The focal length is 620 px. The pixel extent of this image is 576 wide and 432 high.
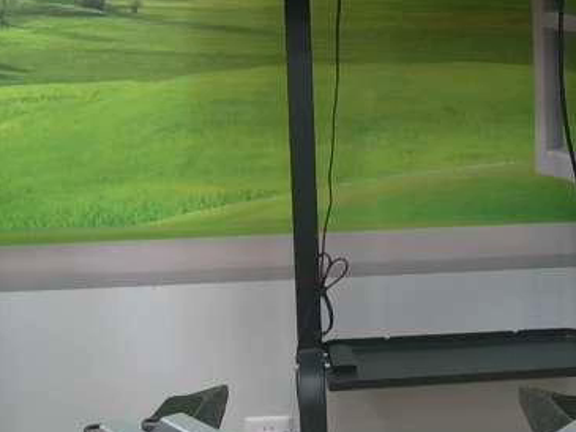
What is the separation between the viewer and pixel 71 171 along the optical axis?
1.160 meters

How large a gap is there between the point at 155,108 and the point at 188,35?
142 millimetres

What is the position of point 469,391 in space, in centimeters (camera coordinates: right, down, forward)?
(34.1, 33.1, 111.6)

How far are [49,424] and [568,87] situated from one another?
1.150m

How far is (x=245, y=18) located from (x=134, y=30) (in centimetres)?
19.8

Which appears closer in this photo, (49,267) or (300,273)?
(300,273)

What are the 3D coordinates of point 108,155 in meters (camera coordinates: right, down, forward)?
(-0.321, -0.107, 1.156)

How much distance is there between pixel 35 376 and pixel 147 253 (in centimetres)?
31.4

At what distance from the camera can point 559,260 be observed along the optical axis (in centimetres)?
111.2

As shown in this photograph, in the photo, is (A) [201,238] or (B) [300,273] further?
(A) [201,238]

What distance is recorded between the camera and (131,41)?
1150 millimetres

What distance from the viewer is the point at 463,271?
1.123 metres

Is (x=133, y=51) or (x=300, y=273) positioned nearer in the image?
(x=300, y=273)

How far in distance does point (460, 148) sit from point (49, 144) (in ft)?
2.435

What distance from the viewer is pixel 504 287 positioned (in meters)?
1.119

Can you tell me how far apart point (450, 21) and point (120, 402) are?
0.929m

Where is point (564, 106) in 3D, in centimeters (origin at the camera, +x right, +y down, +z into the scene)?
(50.5, -20.1, 110.1)

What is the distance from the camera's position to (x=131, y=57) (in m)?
1.150

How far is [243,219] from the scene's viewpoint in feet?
3.753

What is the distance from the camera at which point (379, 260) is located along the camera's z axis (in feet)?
3.713

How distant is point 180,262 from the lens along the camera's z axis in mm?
1152
